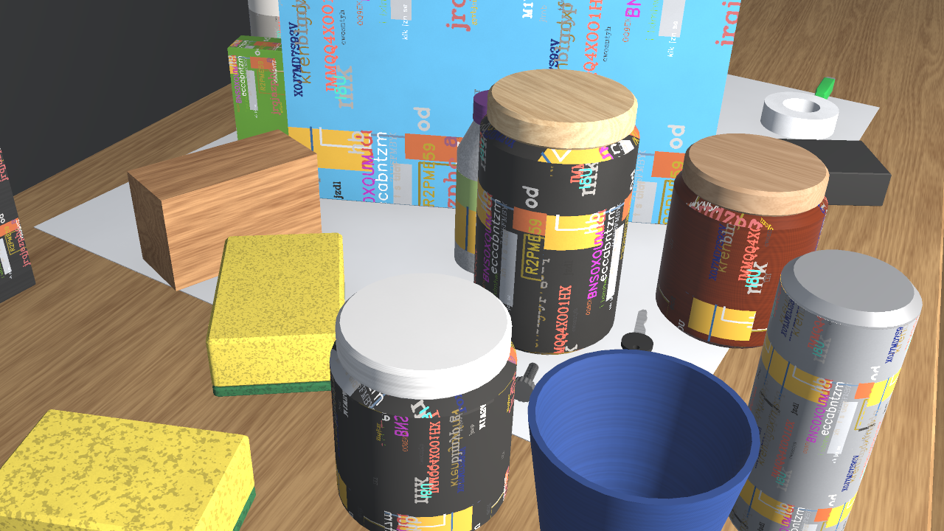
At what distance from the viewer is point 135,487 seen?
0.387m

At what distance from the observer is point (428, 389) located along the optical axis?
366 millimetres

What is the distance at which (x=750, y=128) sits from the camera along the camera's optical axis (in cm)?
82.2

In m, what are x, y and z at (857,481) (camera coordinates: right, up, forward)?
(0.164, -0.092, 0.394)

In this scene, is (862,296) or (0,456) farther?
(0,456)

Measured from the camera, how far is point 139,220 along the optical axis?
586 millimetres

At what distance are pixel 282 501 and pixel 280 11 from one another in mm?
333

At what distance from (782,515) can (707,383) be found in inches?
2.87

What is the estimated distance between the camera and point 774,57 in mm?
986

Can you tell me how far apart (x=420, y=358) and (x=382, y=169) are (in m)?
0.319

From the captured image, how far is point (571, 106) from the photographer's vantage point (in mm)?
475

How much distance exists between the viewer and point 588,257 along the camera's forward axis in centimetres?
49.7

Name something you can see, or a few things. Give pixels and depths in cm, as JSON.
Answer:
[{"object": "plug", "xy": [825, 88], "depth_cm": 87.6}, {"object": "can", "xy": [824, 388], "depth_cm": 36.2}]

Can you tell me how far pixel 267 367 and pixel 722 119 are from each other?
0.519 metres

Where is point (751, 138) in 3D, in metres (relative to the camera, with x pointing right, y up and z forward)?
(0.165, 0.075, 0.548)

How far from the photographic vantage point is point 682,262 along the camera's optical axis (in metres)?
0.533

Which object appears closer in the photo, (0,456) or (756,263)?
(0,456)

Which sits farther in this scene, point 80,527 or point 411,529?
point 411,529
